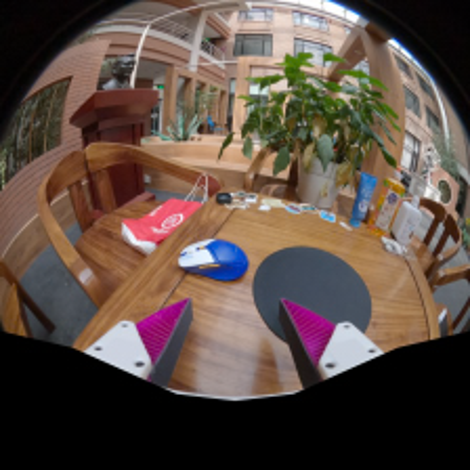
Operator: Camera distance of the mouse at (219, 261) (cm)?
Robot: 26
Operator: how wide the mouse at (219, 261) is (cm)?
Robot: 5
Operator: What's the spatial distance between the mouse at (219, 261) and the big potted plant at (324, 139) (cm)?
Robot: 66
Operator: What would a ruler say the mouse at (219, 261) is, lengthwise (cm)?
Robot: 10
